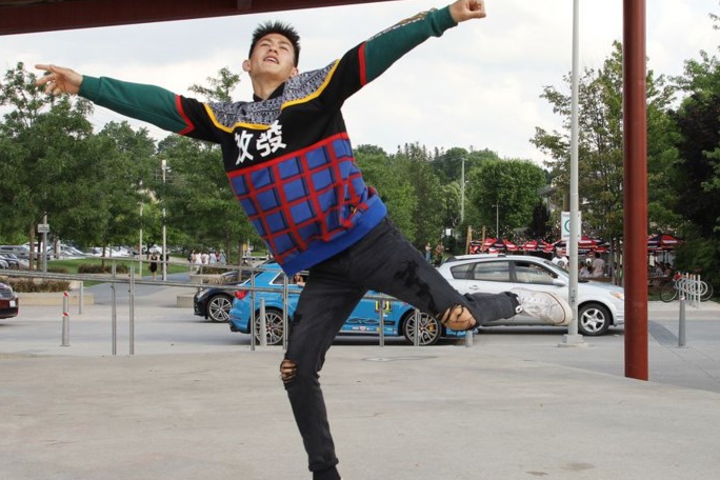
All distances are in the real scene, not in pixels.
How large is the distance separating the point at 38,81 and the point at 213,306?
1891 centimetres

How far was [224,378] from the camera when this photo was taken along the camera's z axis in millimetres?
9179

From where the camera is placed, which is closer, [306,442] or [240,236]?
[306,442]

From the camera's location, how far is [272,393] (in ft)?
26.4

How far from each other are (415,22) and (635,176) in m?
6.01

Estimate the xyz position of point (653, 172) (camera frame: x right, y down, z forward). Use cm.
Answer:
(1093, -253, 3661)

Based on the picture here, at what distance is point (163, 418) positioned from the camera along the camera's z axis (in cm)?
664

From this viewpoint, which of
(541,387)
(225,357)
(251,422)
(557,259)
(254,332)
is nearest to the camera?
(251,422)

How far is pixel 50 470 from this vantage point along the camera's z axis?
16.2ft

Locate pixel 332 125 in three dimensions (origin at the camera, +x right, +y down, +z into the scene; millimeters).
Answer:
(-117, -476, 4013)

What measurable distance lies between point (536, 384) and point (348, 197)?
5.11 metres

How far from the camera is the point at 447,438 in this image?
570 centimetres

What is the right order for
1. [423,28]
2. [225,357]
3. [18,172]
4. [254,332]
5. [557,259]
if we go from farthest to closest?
[557,259] > [18,172] > [254,332] > [225,357] > [423,28]

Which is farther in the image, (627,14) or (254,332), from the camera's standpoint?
(254,332)

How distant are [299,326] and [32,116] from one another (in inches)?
1265

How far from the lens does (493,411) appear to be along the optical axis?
6.86 meters

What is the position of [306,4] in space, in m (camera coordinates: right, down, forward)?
(-0.60, -2.64, 10.81)

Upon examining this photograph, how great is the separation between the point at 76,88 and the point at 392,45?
1.55 m

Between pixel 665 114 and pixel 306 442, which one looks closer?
pixel 306 442

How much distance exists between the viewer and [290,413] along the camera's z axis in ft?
22.4

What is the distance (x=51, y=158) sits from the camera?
107 feet

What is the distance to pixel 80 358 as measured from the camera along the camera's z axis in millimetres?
11091

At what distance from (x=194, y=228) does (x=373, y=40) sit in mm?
32781
